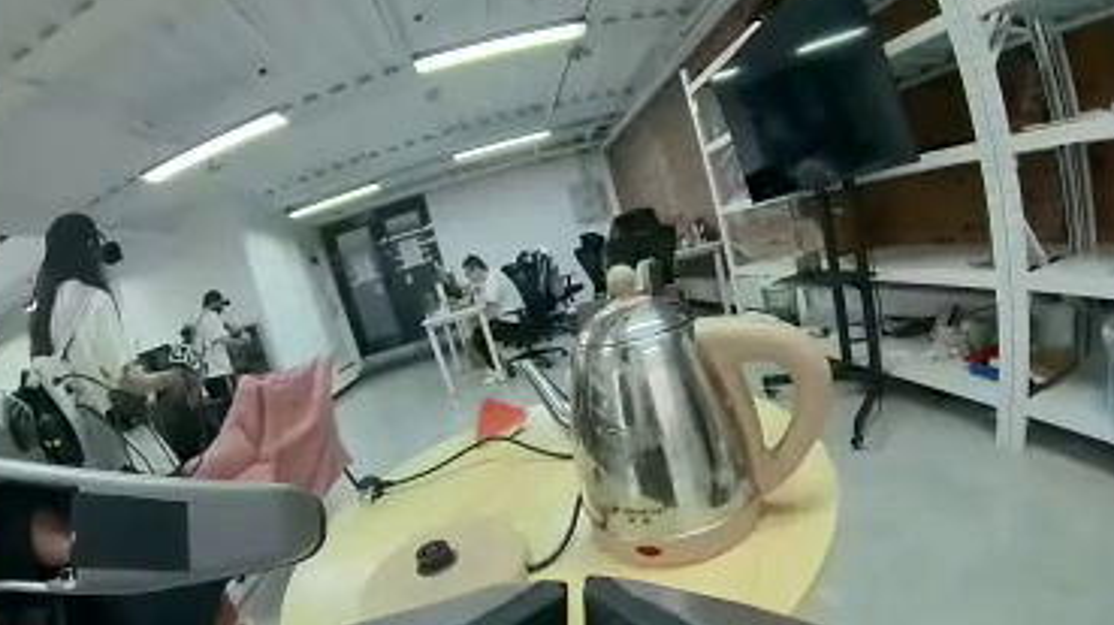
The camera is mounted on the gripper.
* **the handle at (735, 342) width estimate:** 7.6cm.
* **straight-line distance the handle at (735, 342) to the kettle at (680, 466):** 9.6cm.
